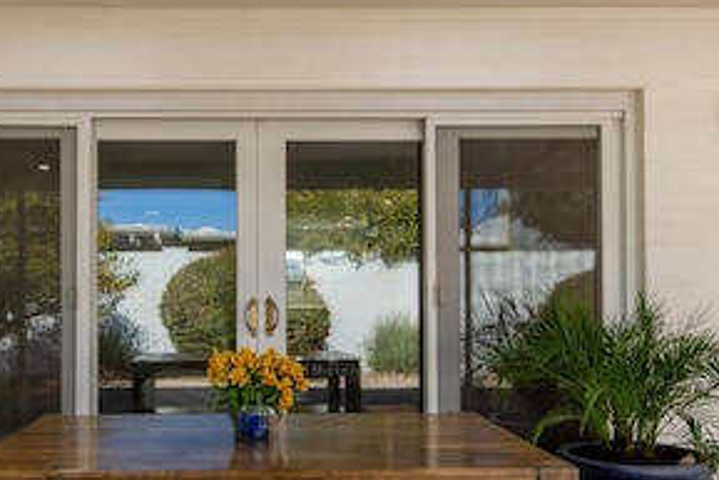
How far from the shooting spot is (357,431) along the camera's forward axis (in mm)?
2054

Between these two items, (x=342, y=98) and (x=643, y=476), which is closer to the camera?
(x=643, y=476)

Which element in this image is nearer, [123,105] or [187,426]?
[187,426]

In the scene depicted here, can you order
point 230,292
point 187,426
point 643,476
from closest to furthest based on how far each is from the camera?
point 187,426
point 643,476
point 230,292

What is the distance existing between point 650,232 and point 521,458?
203cm

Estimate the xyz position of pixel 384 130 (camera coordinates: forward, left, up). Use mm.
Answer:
(3480, -87, 466)

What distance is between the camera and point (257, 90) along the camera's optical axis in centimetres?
328

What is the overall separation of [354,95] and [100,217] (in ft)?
3.97

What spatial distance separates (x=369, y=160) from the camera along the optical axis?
3.46 m

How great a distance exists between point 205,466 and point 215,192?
1929 mm

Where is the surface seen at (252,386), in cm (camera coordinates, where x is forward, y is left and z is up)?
(190, 28, -37)

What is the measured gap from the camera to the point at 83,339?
3.10 m

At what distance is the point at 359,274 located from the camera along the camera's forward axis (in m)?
3.41

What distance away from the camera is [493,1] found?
3.34 m

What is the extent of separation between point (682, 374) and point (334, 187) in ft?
5.02

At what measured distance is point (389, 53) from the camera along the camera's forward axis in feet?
11.1

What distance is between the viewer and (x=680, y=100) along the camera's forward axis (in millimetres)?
3557

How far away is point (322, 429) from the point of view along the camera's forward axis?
2075 mm

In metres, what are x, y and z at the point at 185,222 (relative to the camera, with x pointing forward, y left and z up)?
(3.29, 0.77, 0.07)

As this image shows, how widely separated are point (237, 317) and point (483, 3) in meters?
1.64

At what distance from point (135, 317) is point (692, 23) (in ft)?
8.73

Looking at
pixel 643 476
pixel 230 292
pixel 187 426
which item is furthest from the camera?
pixel 230 292

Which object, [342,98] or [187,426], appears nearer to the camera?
[187,426]
